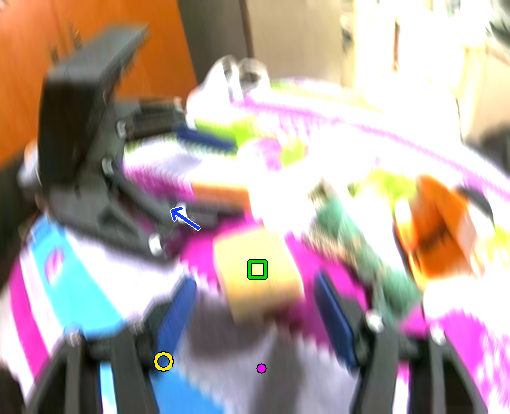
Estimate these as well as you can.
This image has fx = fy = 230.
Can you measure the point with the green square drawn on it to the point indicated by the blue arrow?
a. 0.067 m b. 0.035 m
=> a
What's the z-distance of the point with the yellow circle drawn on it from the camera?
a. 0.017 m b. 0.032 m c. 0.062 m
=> c
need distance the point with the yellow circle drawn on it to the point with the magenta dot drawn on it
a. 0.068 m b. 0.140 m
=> a
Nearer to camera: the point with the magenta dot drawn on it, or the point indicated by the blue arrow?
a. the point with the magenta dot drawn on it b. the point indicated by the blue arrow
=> a
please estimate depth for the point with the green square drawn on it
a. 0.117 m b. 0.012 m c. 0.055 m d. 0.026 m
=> a
